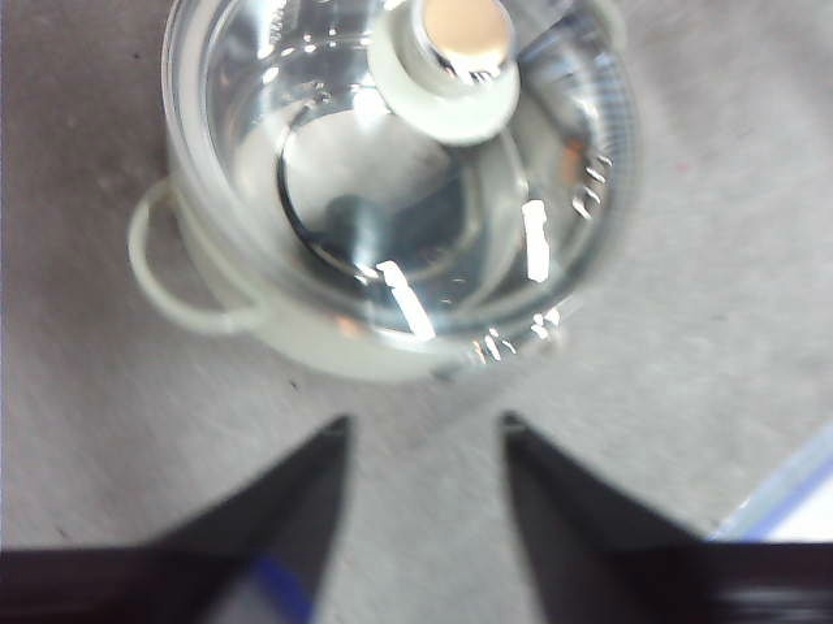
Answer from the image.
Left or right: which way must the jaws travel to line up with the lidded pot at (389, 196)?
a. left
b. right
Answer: a
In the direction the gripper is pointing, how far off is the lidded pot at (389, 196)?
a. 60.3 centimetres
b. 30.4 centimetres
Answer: b
